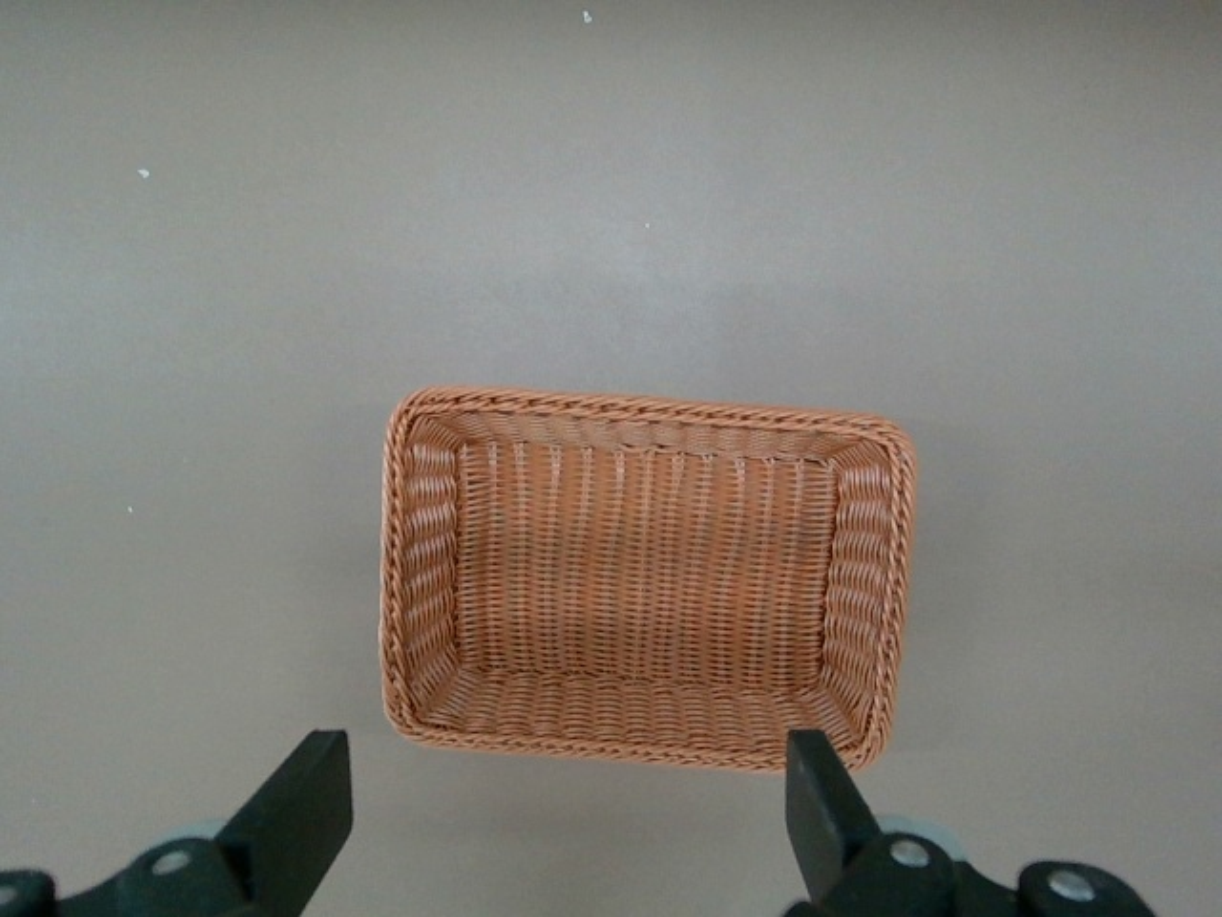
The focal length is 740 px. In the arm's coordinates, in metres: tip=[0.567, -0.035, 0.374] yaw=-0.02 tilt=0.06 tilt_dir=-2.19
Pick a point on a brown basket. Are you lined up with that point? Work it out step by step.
Brown basket: pixel (650, 404)
Spot straight below the gripper: (620, 483)
Error right in the picture ≈ 0.022 m
Error up in the picture ≈ 0.058 m
Picture right, in the arm's axes = (cos(yaw), sin(yaw)) = (cos(-0.02), sin(-0.02)) = (1.000, -0.020)
Picture up, in the arm's axes = (-sin(yaw), cos(yaw)) = (0.020, 1.000)
Move = error right × picture right + error up × picture up = 0.022 × (1.000, -0.020) + 0.058 × (0.020, 1.000) = (0.023, 0.058) m
Goal = tip + move = (0.567, -0.035) + (0.023, 0.058) = (0.590, 0.023) m
Length of the move = √(0.023² + 0.058²) = 0.062 m
Lined up (within 0.02 m)? 0.062 ≥ 0.02, so no
